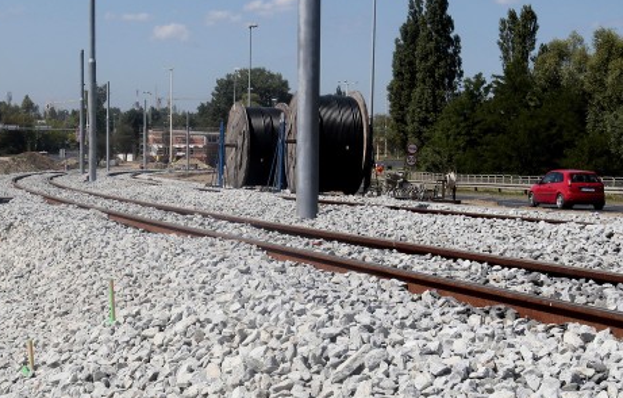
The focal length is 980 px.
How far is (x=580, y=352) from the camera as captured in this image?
6.86 meters

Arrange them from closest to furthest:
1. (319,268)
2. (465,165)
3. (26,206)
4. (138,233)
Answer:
1. (319,268)
2. (138,233)
3. (26,206)
4. (465,165)

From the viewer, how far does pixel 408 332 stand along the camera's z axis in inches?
288

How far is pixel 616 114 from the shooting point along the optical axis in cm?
6657

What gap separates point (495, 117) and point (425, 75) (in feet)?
19.9

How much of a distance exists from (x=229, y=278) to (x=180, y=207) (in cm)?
1564

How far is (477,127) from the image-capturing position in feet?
231

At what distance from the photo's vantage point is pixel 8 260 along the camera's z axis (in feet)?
57.9

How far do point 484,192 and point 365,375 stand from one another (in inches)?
2159

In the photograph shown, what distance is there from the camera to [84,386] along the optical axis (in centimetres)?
811

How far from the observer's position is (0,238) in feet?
66.8

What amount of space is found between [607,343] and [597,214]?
64.4 feet

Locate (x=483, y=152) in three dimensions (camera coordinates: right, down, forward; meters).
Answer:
(12.28, -3.33, 70.53)

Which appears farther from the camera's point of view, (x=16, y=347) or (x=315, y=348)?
(x=16, y=347)

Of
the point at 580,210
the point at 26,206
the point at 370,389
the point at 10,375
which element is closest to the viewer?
the point at 370,389

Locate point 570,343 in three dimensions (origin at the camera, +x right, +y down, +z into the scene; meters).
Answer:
(1.93, 1.07, 7.31)

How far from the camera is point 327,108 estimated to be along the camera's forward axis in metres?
34.3

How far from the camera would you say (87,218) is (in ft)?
65.0

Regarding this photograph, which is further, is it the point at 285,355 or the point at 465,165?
the point at 465,165

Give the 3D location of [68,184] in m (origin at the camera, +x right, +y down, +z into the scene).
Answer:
(-12.00, -0.70, 48.46)

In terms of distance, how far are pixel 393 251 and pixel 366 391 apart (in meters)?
8.22

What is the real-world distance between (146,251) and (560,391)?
8451 mm

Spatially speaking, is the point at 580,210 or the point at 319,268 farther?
the point at 580,210
